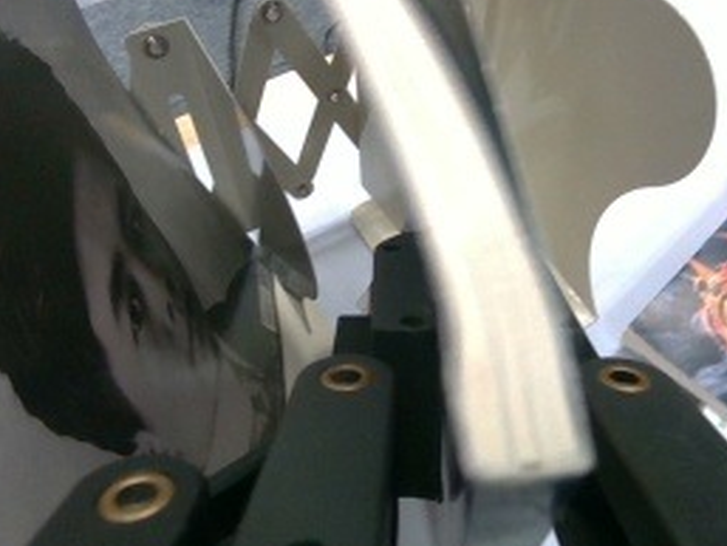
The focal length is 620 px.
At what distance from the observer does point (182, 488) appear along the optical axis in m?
0.062

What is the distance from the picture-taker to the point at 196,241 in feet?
0.886

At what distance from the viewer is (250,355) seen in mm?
299

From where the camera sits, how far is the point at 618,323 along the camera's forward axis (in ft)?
1.094

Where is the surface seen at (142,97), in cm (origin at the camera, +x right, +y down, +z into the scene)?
(-8.8, -7.0, 25.4)

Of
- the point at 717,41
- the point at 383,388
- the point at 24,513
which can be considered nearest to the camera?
the point at 383,388

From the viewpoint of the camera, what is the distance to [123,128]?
0.226 metres

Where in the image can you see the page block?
[490,366]

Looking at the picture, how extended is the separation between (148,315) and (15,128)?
0.233ft

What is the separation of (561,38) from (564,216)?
0.095 meters

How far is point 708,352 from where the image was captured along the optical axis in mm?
296

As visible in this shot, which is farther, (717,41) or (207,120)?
(717,41)

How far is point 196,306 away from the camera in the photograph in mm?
252

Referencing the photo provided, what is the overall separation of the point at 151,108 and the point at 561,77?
0.582ft

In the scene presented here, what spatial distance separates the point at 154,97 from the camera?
0.256 m

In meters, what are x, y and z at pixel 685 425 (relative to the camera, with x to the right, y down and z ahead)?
(0.036, 0.017, 0.065)

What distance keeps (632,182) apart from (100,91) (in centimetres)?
21.2

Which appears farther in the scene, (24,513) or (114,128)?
(114,128)
